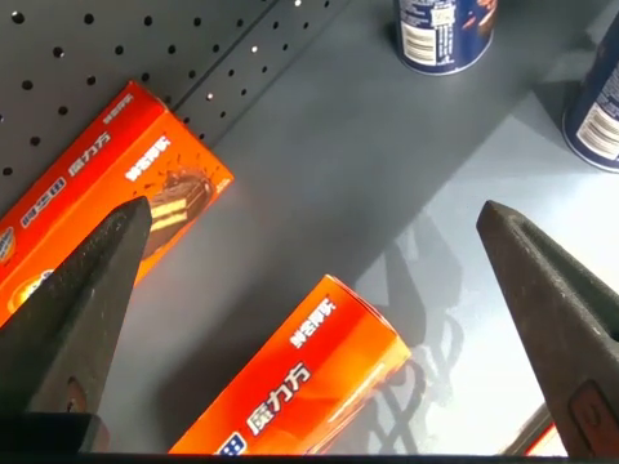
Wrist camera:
The camera's distance to the point at (330,160) comes out to 31.5 cm.
The camera is separated from the point at (218,97) by 32.2 cm.
The point at (218,197) appears at a camera distance of 33.1 cm.
Looking through the camera, the point at (208,347) is about 29.1 cm away.
distance from the point at (208,347) to the point at (218,197) is roughly 11.4 cm
The range from the camera to the point at (209,279) is 30.9 cm.
